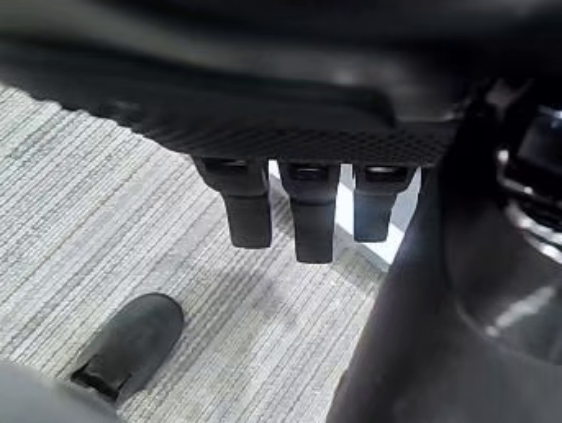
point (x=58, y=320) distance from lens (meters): 0.594
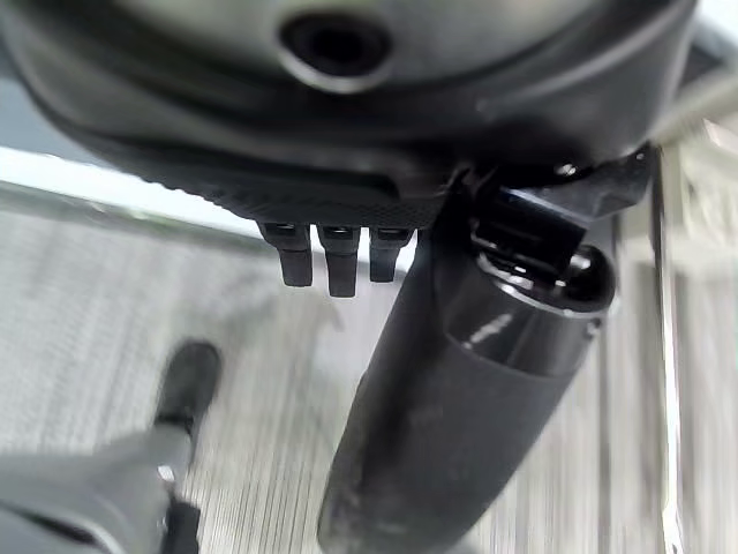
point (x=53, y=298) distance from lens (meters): 0.513
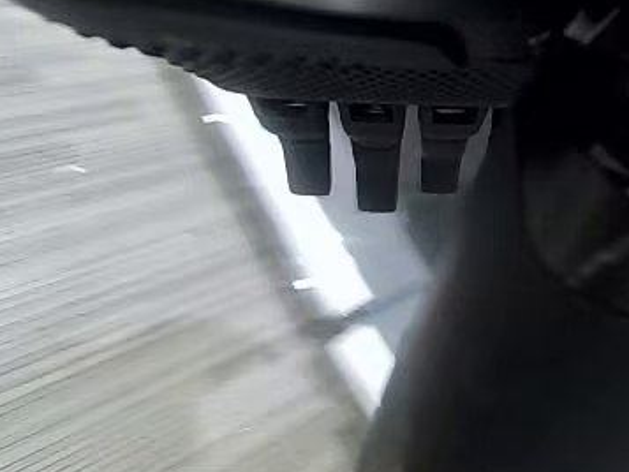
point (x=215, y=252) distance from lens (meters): 0.684
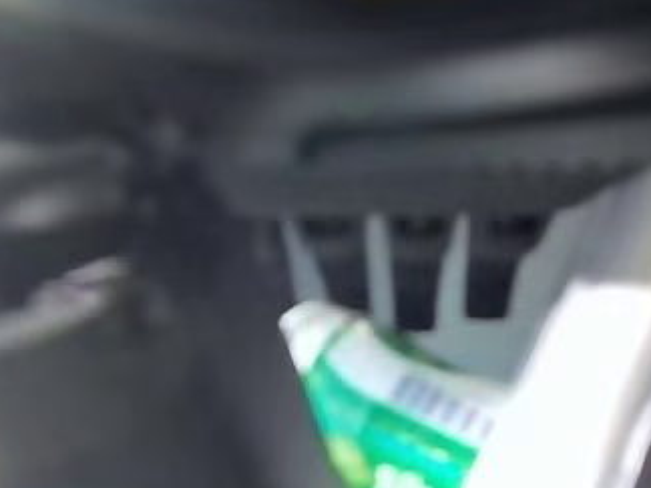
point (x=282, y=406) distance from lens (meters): 0.061
